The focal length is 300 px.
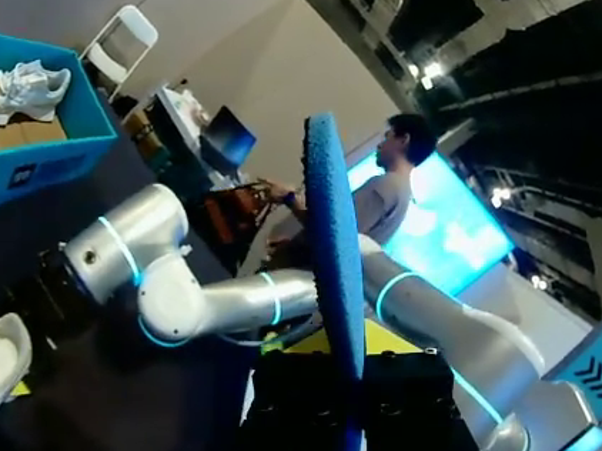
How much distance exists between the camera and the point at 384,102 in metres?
2.06

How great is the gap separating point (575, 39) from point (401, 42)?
3.74 m

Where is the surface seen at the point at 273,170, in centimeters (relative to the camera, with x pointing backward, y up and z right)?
(-228.0, 41.4, -21.8)

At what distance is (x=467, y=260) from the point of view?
1.45 m

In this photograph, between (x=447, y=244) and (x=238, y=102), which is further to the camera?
(x=238, y=102)

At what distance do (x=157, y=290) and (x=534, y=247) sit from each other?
7303mm

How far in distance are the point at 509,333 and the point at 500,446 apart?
19.1cm

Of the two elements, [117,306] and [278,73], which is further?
[278,73]

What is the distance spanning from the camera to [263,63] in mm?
2168

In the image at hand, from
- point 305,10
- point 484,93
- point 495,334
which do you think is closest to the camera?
point 495,334

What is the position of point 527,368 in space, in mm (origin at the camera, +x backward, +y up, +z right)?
(-227, -161, 228)

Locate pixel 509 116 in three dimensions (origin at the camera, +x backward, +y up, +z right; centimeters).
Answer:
(-418.6, 194.6, 367.0)

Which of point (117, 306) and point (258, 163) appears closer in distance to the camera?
point (117, 306)

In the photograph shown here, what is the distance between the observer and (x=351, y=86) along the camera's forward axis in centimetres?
208.1

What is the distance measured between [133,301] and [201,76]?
226.6 centimetres

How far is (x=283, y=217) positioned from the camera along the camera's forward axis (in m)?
2.28

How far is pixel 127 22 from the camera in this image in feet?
4.97

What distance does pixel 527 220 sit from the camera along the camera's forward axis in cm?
526.4

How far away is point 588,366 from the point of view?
1120 millimetres

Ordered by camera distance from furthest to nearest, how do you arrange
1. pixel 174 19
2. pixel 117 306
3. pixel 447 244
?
pixel 174 19, pixel 447 244, pixel 117 306

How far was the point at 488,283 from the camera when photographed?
2178 millimetres

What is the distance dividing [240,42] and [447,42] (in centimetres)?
403.1

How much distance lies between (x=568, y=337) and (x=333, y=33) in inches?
123.52
